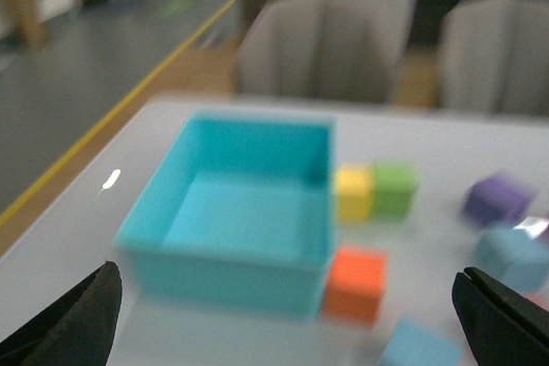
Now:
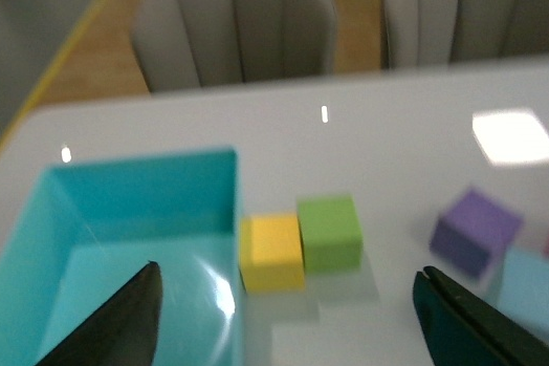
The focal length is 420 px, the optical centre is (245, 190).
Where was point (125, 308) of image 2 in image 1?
on the gripper
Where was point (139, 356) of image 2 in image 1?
on the gripper
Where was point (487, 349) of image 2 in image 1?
on the gripper
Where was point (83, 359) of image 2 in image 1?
on the gripper
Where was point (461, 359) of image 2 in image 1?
on the gripper
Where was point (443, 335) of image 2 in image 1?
on the gripper
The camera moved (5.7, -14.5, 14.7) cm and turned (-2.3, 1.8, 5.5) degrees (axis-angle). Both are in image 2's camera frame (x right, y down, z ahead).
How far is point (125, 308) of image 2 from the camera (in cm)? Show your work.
Same point in image 1: it moves with the camera, so can't triangulate
Depth by eye ≈ 8.2 cm
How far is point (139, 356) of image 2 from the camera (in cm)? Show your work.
Same point in image 1: it moves with the camera, so can't triangulate
Depth by eye ≈ 8.8 cm
